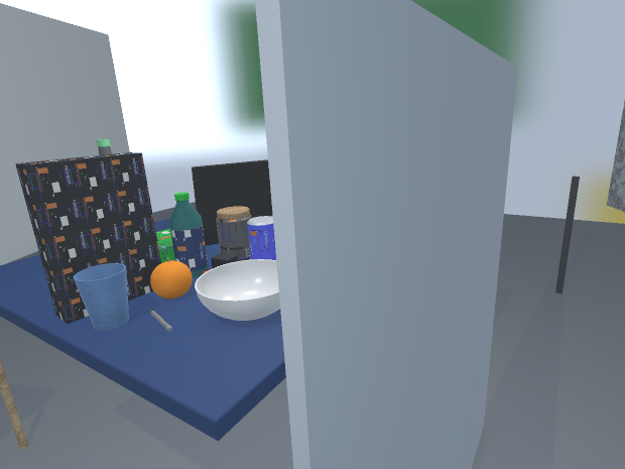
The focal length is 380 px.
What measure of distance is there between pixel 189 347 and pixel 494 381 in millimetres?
1732

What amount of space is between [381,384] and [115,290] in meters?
0.454

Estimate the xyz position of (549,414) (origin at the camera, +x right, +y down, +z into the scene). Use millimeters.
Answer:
(1013, 766, 1638)

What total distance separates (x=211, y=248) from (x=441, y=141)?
0.690 metres

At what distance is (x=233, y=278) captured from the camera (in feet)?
2.486

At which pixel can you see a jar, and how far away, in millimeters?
[234,231], 916 millimeters

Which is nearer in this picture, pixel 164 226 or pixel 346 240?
pixel 346 240

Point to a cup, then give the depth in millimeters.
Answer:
(105,295), 633 millimeters

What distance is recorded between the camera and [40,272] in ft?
3.084

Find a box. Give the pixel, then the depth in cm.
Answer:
(91, 222), 68.8 cm

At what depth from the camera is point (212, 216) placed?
1.053 m

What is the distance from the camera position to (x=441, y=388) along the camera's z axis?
798 millimetres

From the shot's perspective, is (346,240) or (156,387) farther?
(156,387)

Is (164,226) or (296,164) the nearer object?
(296,164)

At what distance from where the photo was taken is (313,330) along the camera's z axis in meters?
0.329

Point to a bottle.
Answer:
(188, 235)

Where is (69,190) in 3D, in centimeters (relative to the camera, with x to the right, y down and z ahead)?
(-41.3, -7.5, 65.4)

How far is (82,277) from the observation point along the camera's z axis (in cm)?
66.1

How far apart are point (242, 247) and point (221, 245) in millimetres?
54

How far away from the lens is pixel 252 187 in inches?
42.16

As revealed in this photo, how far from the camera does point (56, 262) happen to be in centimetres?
65.6
